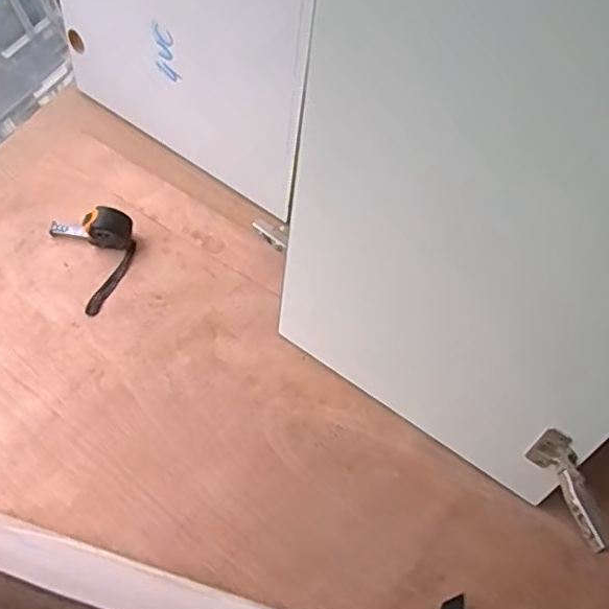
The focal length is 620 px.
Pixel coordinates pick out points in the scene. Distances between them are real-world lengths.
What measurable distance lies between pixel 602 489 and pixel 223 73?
0.74 meters

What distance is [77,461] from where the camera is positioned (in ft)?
2.30

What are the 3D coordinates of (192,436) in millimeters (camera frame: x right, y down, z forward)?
(-129, 152, 705)

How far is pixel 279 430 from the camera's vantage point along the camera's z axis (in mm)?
705

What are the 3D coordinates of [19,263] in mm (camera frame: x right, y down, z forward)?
(-385, -55, 823)

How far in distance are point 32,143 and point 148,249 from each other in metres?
0.29

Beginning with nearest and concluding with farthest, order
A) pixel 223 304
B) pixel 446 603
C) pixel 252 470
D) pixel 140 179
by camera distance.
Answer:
pixel 446 603
pixel 252 470
pixel 223 304
pixel 140 179

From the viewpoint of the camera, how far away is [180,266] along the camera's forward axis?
2.666 feet

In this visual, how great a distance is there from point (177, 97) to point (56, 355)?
1.432ft

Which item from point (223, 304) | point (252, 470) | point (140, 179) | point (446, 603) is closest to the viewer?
point (446, 603)

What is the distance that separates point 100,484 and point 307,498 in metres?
0.23

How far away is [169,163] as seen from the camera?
2.926 ft

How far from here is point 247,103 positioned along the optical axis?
0.94 meters

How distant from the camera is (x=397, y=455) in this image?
681 mm

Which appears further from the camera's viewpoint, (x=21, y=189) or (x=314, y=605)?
(x=21, y=189)

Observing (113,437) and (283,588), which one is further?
(113,437)

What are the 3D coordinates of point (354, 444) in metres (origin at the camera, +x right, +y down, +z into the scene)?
(0.056, 0.157, 0.693)

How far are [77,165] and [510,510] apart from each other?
2.361ft

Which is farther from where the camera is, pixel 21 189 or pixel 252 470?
pixel 21 189

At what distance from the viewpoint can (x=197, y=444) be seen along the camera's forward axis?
2.299 ft

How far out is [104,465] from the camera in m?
0.70

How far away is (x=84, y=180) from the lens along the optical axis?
2.838 ft

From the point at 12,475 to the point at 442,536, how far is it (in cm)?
48.5
